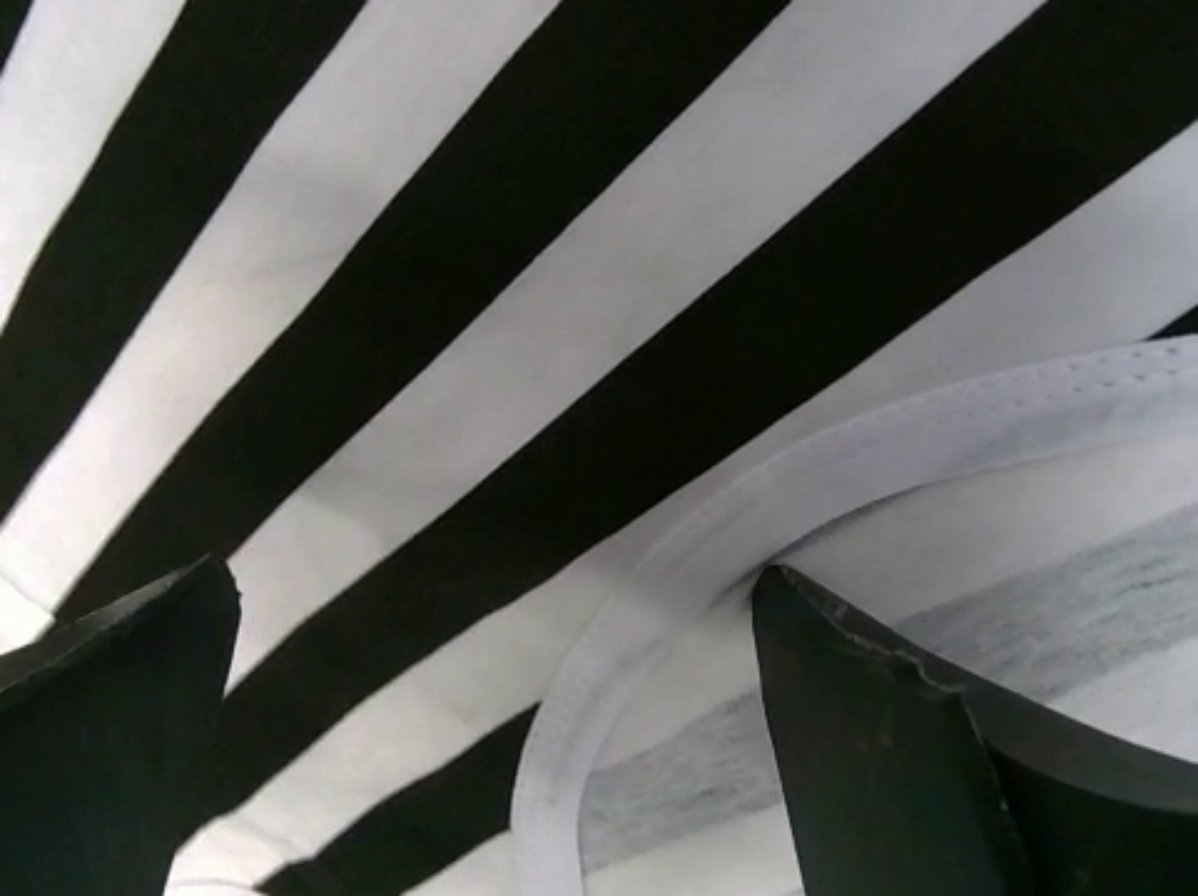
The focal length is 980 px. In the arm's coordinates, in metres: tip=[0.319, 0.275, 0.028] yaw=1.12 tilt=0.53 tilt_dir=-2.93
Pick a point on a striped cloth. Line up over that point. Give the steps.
Striped cloth: at (352, 230)
Spot straight below the gripper: (523, 545)
Error right in the image ~ -0.025 m
Error up in the image ~ 0.050 m
Image right, in the arm's axes = (cos(yaw), sin(yaw)) = (cos(1.12), sin(1.12)) = (0.436, 0.900)
Image up, in the arm's axes = (-sin(yaw), cos(yaw)) = (-0.900, 0.436)
Move = error right * image right + error up * image up = -0.025 * (0.436, 0.900) + 0.050 * (-0.900, 0.436) = (-0.056, -0.001) m
Goal = tip + move = (0.319, 0.275) + (-0.056, -0.001) = (0.263, 0.274) m
Length of the move = sqrt((-0.056)**2 + (-0.001)**2) = 0.056 m
Lined up already (within 0.02 m)? 0.056 >= 0.02, so no
